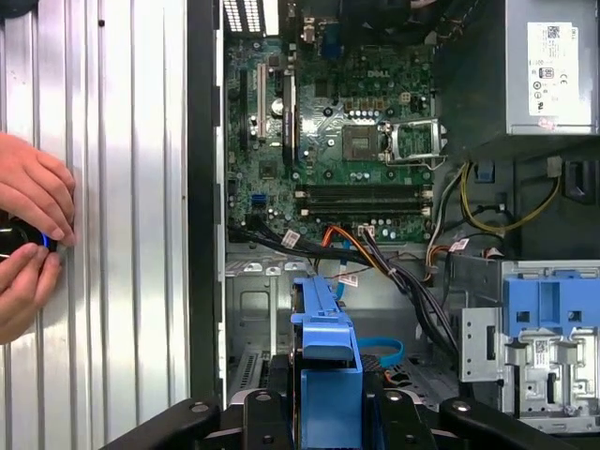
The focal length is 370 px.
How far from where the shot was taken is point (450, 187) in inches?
17.31

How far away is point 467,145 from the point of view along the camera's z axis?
373mm

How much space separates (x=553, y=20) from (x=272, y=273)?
0.314 m

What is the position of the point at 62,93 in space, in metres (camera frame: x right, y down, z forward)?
(-0.290, -0.168, 0.454)

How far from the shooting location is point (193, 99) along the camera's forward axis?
0.282m

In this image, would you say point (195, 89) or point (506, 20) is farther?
point (506, 20)

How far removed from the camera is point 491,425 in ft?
0.325

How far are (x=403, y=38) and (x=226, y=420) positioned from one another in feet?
1.307

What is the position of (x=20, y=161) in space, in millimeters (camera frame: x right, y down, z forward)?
(-310, -76, 411)

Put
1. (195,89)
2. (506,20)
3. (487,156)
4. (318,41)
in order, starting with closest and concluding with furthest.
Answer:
(195,89)
(506,20)
(487,156)
(318,41)

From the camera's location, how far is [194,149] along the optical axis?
282 mm

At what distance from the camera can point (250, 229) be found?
1.392 ft

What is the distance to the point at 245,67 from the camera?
1.441 ft

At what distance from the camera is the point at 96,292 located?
1.491ft

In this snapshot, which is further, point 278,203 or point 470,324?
point 278,203

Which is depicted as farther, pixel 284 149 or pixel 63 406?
pixel 63 406

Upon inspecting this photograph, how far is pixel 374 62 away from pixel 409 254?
23.5cm

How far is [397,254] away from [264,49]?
29.3cm

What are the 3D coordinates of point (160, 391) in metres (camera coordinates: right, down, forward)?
(-0.169, 0.200, 0.457)

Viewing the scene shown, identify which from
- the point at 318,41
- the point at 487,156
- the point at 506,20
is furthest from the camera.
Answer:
the point at 318,41

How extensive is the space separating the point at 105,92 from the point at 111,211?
0.148m

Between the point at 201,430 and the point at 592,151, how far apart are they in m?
0.378

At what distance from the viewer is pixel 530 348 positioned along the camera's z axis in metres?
0.301
